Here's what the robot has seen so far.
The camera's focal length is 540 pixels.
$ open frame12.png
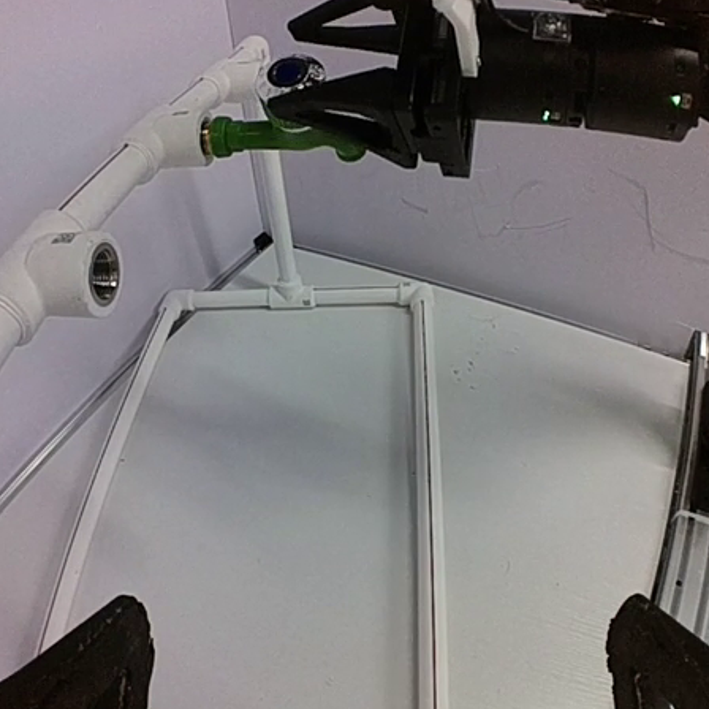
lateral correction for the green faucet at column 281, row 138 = left
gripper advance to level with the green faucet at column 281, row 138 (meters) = 0.267
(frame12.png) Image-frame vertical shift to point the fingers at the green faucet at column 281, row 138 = up
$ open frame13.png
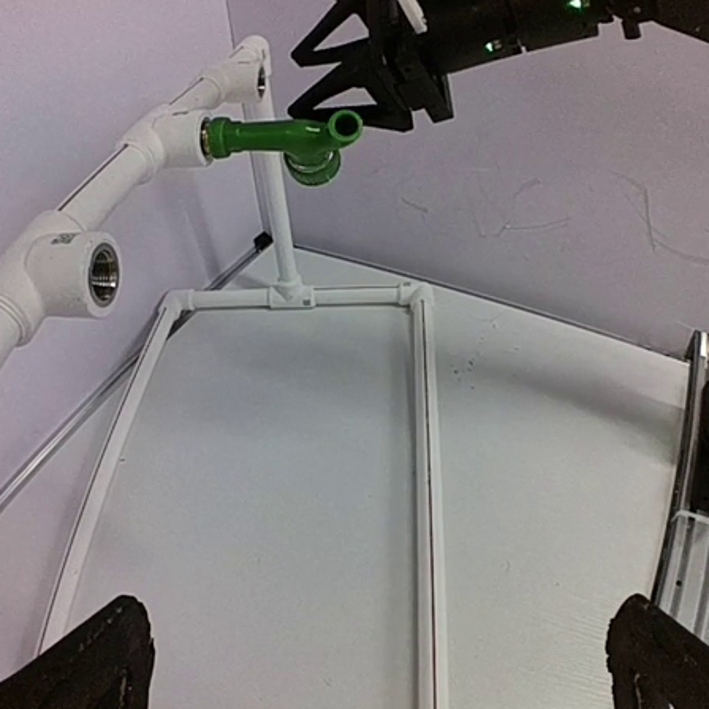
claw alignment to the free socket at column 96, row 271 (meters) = 0.121 to the left, then 0.033 up
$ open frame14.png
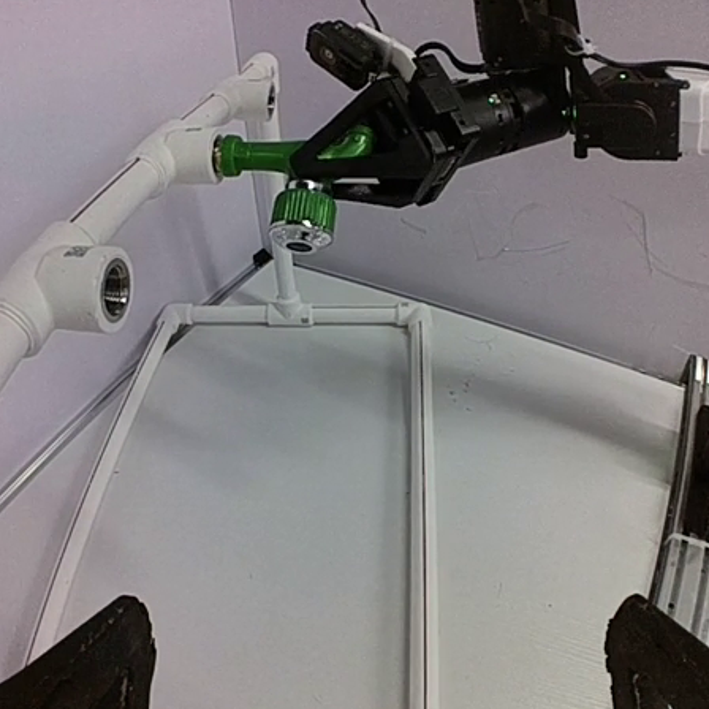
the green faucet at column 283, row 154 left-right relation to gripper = left
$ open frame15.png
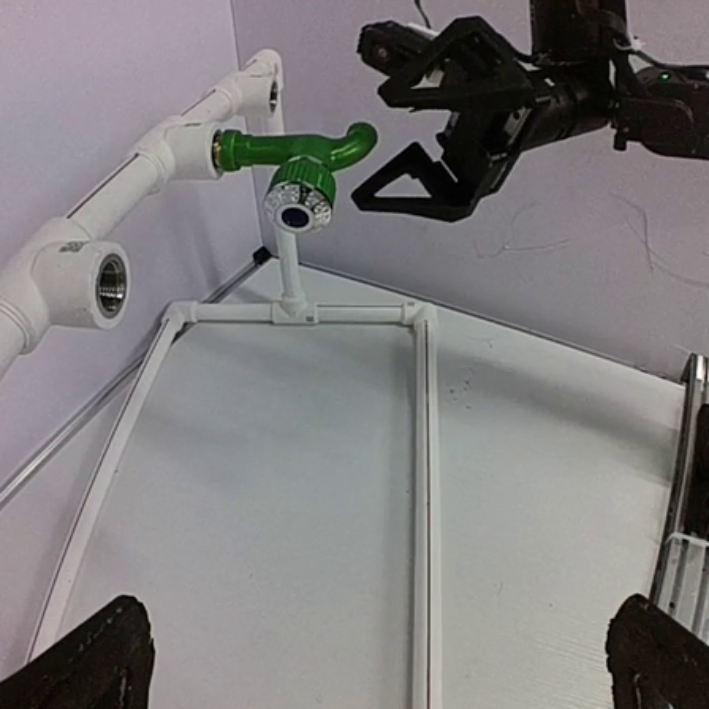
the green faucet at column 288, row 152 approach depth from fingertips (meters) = 0.262
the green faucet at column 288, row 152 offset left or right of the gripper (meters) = 0.059 to the left
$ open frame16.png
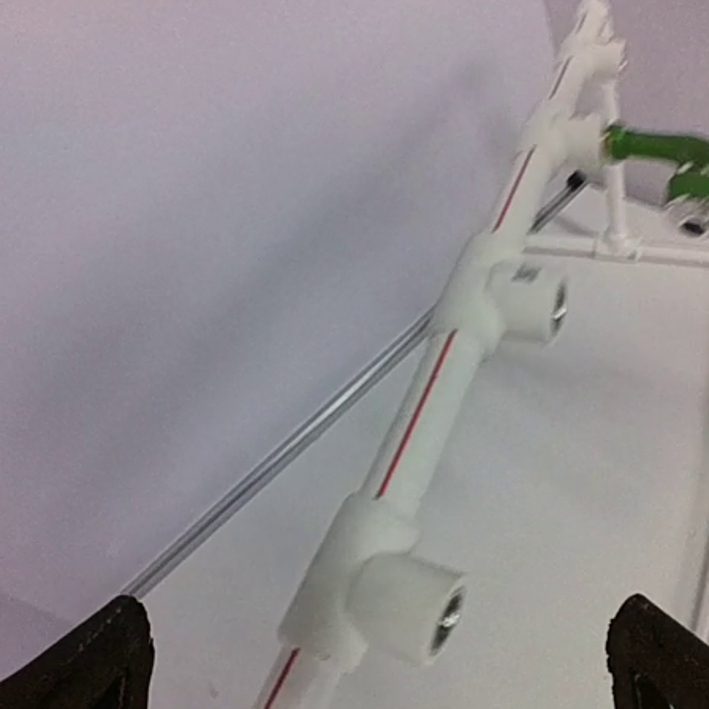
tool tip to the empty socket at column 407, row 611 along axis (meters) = 0.052
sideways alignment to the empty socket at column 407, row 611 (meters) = 0.007 to the right
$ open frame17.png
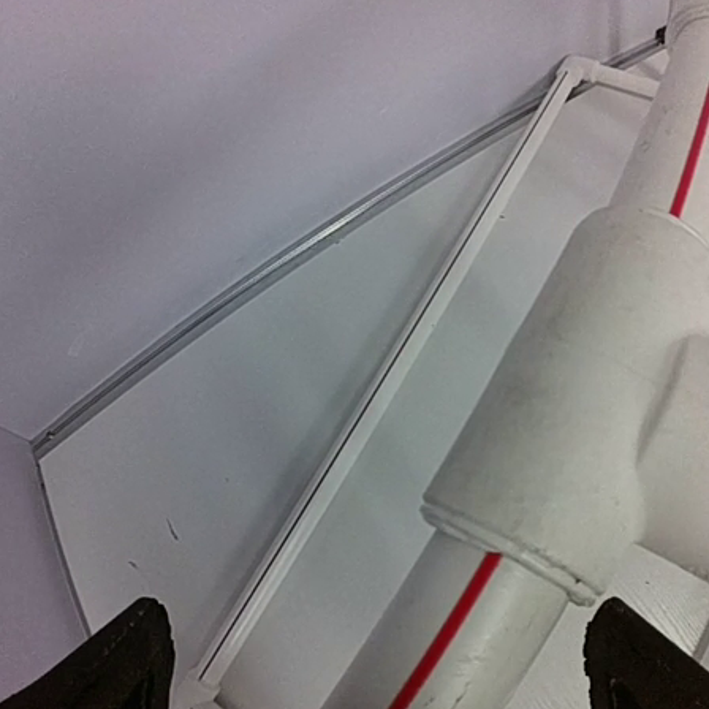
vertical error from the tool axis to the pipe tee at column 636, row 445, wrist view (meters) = 0.044 up
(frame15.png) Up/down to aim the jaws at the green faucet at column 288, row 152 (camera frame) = up
